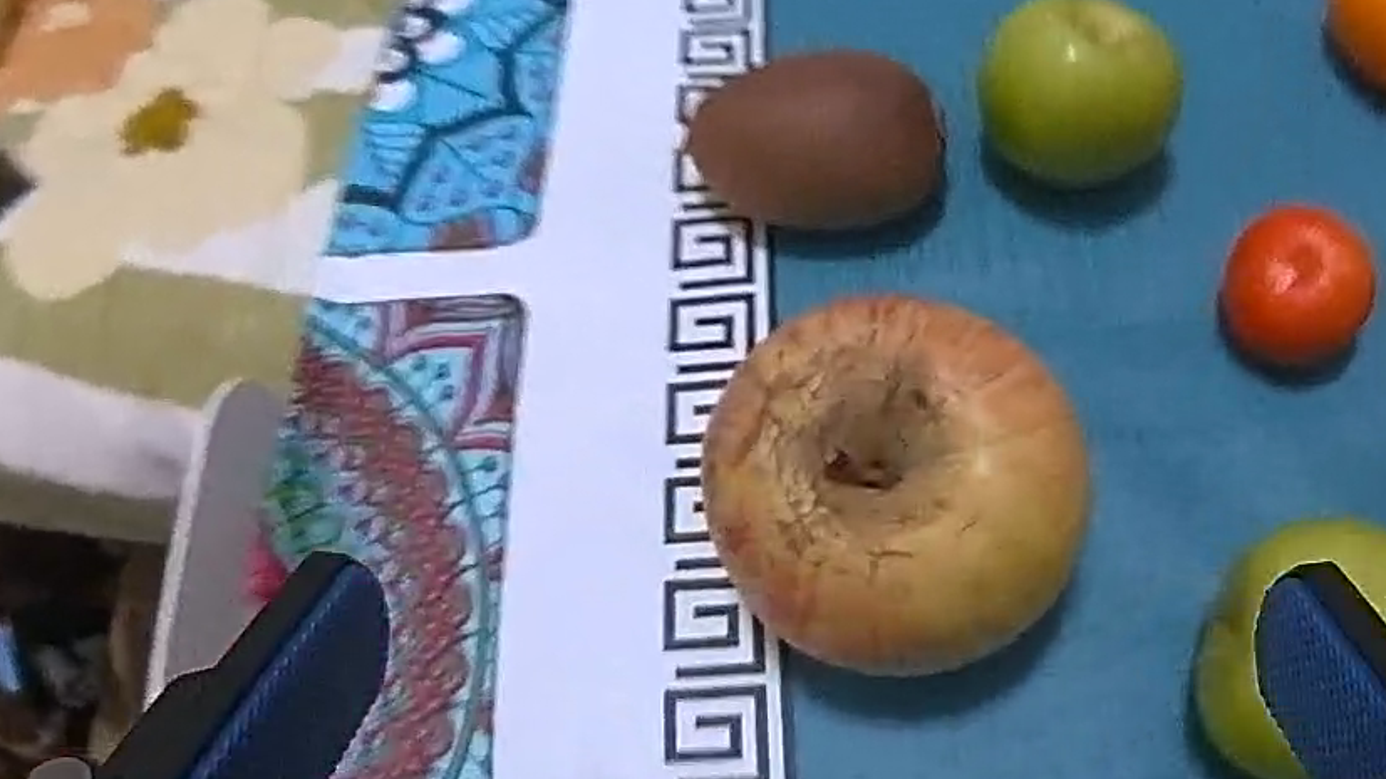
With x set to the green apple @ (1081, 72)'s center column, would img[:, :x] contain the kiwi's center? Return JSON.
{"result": "yes"}
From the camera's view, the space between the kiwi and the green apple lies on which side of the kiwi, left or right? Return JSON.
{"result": "right"}
